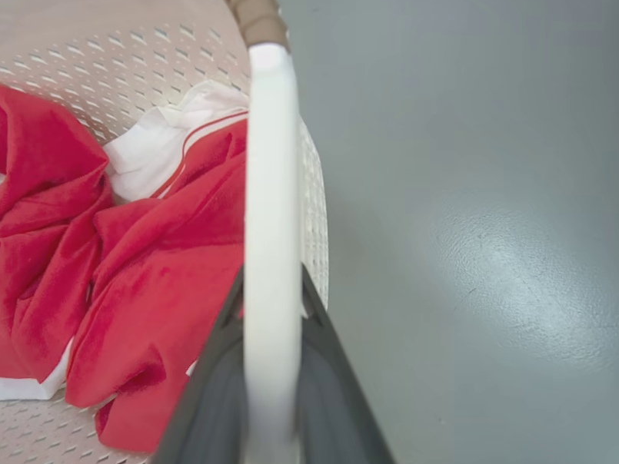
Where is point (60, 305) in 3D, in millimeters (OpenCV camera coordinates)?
(-141, 42, 196)

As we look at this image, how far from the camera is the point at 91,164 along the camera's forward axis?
0.205 m

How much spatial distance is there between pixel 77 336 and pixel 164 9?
0.548 ft

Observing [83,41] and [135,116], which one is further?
[135,116]

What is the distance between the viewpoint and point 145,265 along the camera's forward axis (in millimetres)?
178

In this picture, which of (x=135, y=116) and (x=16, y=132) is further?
(x=135, y=116)

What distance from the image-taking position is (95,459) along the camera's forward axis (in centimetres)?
17.5

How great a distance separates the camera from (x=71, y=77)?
17.5 cm

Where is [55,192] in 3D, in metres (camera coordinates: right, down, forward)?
(-0.144, -0.023, 0.196)

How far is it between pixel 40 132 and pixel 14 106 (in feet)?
0.055

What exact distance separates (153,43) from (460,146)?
19.2cm

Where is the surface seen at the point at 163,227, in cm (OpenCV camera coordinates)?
(-7.2, -0.3, 17.8)

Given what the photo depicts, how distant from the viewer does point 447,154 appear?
10.04 inches

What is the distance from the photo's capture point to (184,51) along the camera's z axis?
16.1 cm

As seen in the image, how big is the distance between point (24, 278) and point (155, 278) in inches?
3.49

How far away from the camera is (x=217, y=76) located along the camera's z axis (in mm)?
178

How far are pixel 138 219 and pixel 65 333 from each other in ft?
0.251

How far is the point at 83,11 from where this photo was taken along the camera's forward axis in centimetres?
13.5

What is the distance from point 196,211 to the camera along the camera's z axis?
0.177m

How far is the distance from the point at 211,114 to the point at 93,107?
2.90 inches
